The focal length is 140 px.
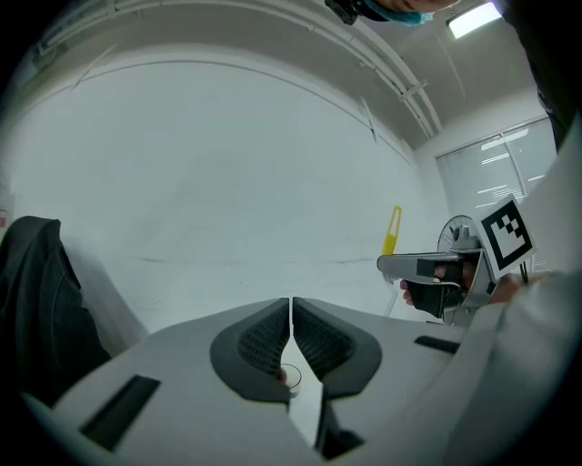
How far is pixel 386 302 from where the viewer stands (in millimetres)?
808

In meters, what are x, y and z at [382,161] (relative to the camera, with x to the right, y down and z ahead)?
(0.793, -0.613, 0.985)

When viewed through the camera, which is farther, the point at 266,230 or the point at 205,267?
the point at 266,230

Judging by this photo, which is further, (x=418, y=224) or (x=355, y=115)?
(x=418, y=224)

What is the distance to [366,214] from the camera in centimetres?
77.4

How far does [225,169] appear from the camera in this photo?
0.454 m

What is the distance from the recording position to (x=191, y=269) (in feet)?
1.246

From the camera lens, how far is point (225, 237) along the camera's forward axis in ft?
1.431

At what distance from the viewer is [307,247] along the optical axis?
1.862 ft

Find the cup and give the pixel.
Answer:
(289, 376)

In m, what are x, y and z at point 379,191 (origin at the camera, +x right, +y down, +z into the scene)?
(0.649, -0.297, 0.881)

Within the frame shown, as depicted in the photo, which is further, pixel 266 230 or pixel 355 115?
pixel 355 115

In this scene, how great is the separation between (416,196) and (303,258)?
1.795 meters

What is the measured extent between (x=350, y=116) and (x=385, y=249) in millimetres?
1264

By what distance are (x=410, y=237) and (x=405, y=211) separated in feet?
0.837

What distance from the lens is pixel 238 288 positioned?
435 millimetres

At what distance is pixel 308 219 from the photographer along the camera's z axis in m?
0.583

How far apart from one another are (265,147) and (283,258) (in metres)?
0.468
